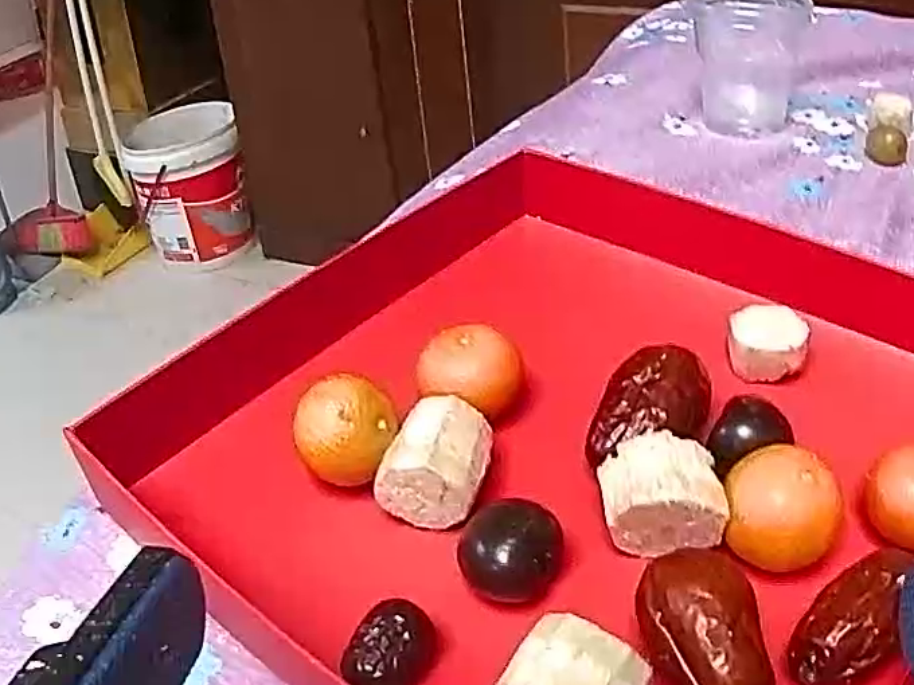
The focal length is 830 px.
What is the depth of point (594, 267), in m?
0.345
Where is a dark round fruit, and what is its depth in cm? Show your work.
Pixel: (515, 543)
Edge pixels: (484, 595), (538, 504)
Apparent size = √((538 - 484)² + (595 - 504)²) = 106 px
Real size ≈ 2.8 cm
Distance = focal length × real size / apparent size = 830 × 2.8 / 106 = 21.9 cm
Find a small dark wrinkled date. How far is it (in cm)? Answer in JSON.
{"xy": [389, 658], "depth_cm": 18.1}
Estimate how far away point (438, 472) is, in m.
0.220
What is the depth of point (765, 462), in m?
0.215
